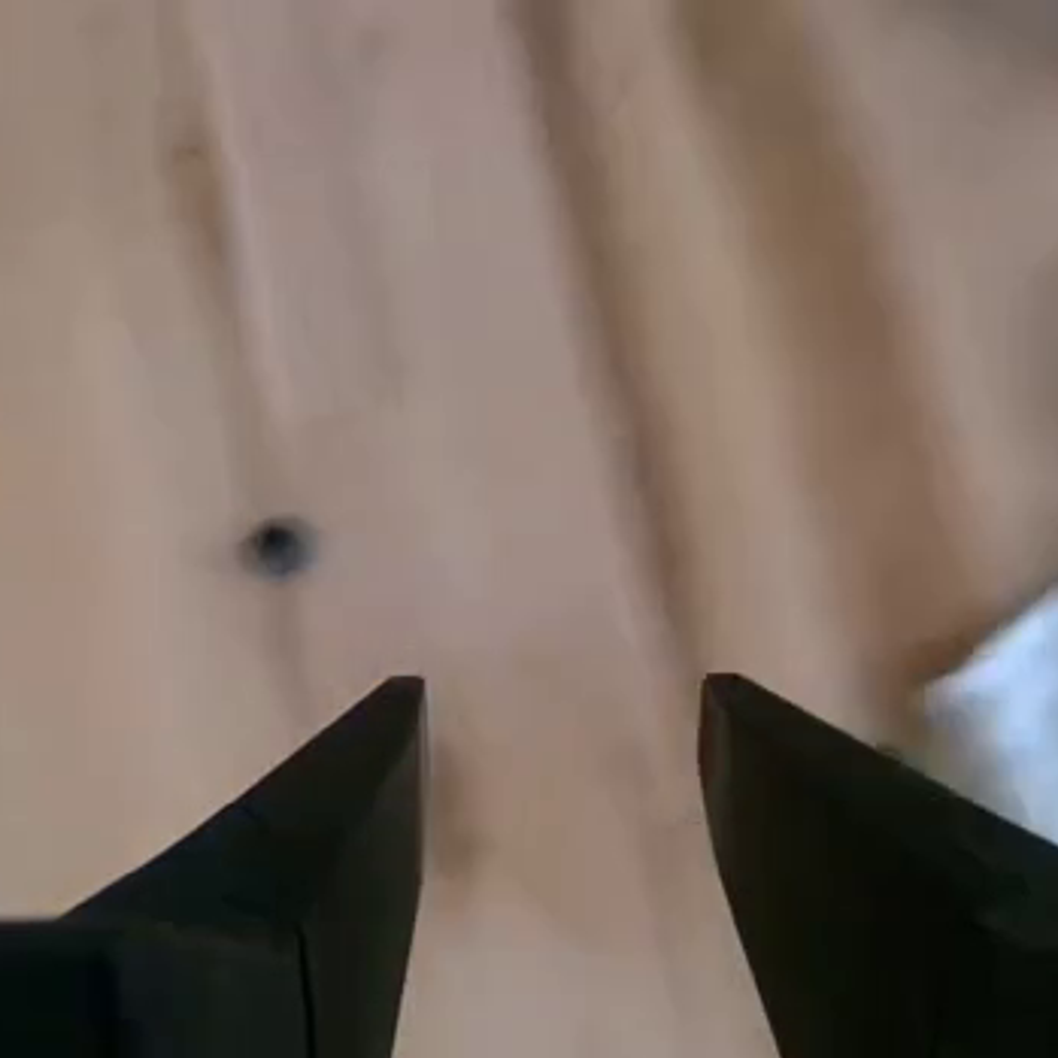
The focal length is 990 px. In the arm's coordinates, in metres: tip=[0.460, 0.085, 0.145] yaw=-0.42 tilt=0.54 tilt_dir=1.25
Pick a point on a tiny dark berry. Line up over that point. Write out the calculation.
Tiny dark berry: pixel (280, 547)
Where the gripper would land: (558, 718)
Error right in the picture ≈ -0.071 m
Error up in the picture ≈ 0.043 m
Picture right, in the arm's axes = (cos(yaw), sin(yaw)) = (cos(-0.42), sin(-0.42)) = (0.913, -0.408)
Picture up, in the arm's axes = (-sin(yaw), cos(yaw)) = (0.408, 0.913)
Move = error right · picture right + error up · picture up = -0.071 · (0.913, -0.408) + 0.043 · (0.408, 0.913) = (-0.047, 0.068) m
New position = tip + move = (0.460, 0.085) + (-0.047, 0.068) = (0.413, 0.153) m
Length of the move = √((-0.047)² + 0.068²) = 0.083 m
Lined up before moving (within 0.02 m)? 0.083 ≥ 0.02, so no
